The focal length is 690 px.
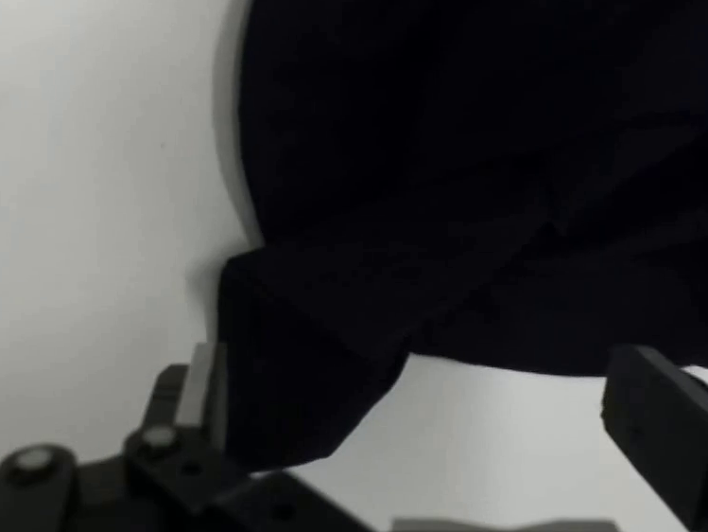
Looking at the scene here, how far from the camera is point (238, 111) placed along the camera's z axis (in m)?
0.253

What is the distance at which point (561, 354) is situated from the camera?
31.3 centimetres

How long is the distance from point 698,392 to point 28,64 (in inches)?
8.75

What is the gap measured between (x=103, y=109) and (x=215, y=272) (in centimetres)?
7.4

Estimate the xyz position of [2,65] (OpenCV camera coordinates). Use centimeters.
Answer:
(-12.1, -6.9, 23.0)

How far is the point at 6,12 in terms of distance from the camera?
227 millimetres

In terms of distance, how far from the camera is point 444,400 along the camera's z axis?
12.76 inches

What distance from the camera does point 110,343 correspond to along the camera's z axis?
0.267 metres

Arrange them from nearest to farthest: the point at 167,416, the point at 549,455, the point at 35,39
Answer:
the point at 167,416 < the point at 35,39 < the point at 549,455

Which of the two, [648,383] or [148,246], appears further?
[148,246]

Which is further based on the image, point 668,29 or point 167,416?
point 668,29

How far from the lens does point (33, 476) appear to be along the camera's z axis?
98 mm

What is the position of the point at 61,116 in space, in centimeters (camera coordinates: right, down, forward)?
(-10.4, -5.3, 24.1)

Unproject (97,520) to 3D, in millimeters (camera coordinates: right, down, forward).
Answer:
(-41, 40, 105)

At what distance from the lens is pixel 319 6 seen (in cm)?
24.9

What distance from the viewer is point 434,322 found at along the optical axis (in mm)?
291

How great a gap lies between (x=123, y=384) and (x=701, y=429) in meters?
0.211

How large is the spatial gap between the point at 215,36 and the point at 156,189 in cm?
6.0

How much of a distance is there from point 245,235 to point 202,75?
0.062 m

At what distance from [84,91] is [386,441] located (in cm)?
19.7

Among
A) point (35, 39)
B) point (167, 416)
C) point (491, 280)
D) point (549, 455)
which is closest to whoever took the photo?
point (167, 416)

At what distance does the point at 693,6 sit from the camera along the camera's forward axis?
0.258 metres

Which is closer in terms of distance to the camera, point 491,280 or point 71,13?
point 71,13
